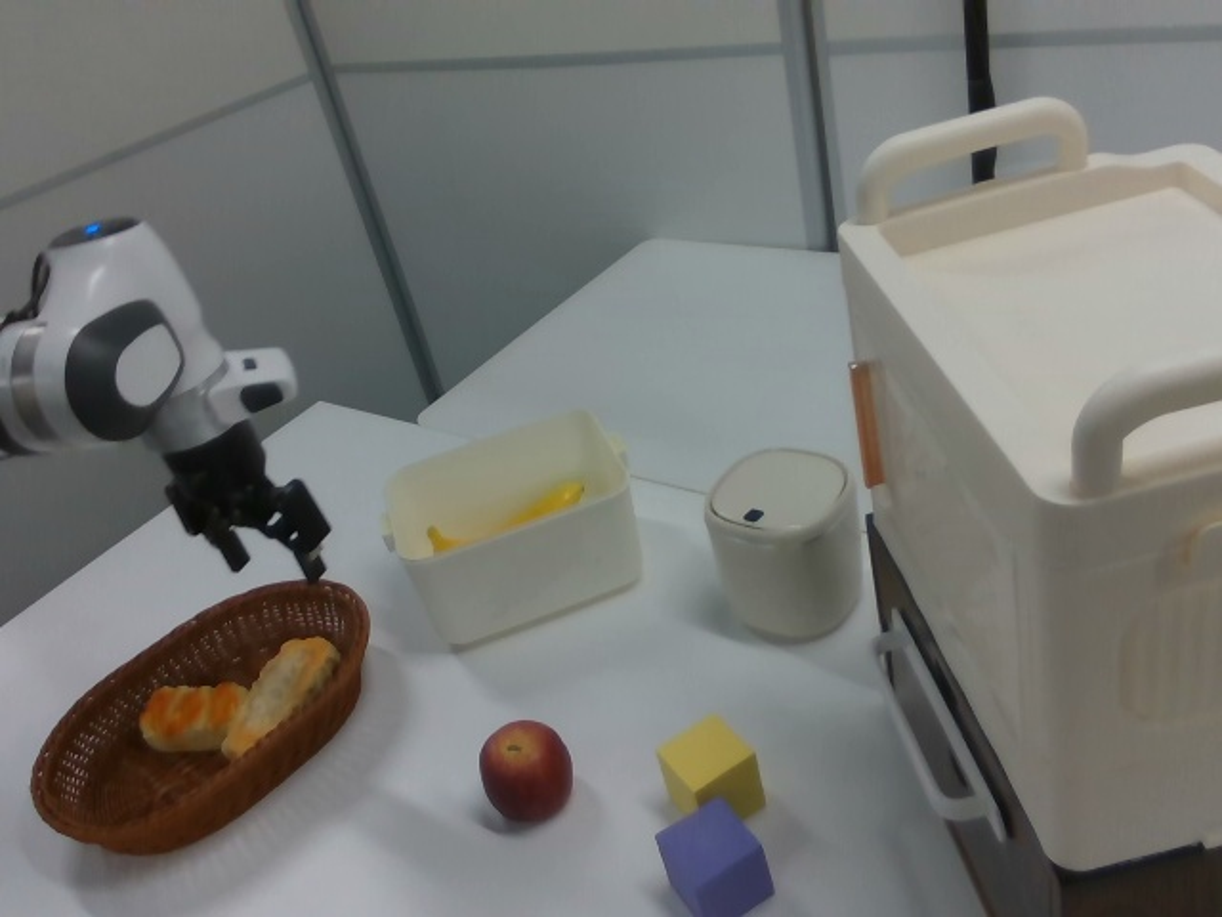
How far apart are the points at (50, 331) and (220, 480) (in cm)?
19.8
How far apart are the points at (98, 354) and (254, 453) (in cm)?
20.0
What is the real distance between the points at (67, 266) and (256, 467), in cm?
22.6
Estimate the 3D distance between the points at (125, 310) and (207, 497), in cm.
19.2
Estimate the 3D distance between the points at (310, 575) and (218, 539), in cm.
10.0
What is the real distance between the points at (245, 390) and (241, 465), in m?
0.070
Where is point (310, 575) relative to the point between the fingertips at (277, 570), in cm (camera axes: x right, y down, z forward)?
3.9, 0.2, -3.4
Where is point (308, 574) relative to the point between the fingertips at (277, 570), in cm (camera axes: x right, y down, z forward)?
3.8, 0.0, -3.6
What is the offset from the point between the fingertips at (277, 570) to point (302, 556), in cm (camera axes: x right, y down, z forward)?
3.5, -1.6, -4.4
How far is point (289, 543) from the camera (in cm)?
101.1
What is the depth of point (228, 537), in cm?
107.0
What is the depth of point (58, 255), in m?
0.849
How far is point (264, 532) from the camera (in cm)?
100.6
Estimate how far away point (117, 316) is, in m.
0.834
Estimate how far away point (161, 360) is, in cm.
85.0
